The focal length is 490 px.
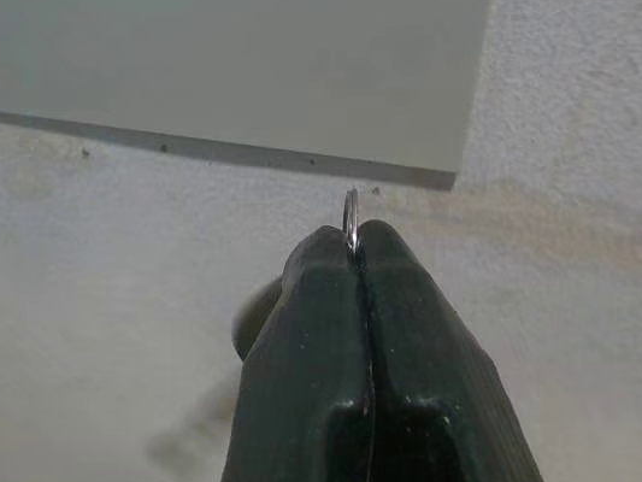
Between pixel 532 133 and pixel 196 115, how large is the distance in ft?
0.51

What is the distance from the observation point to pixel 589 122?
0.19 meters

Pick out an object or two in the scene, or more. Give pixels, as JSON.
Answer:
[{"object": "thin silver key ring", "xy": [349, 210]}]

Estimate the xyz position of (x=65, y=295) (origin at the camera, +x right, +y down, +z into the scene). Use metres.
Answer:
(-0.173, 0.037, 0.325)

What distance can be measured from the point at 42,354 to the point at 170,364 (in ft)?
0.38

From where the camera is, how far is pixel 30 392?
385 mm

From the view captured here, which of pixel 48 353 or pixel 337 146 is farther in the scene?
pixel 48 353

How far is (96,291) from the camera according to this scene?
313mm

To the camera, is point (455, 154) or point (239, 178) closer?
point (455, 154)

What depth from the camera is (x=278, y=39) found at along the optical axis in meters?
0.21

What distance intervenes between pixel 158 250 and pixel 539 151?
0.682ft

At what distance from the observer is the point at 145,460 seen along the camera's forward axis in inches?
14.74

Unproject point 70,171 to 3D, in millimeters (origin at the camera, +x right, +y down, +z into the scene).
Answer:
(-147, -41, 278)

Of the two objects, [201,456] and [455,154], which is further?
[201,456]

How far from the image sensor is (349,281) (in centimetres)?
7.3

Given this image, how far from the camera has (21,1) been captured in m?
0.24

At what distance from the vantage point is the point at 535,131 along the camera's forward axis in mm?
198

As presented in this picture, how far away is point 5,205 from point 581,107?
329mm
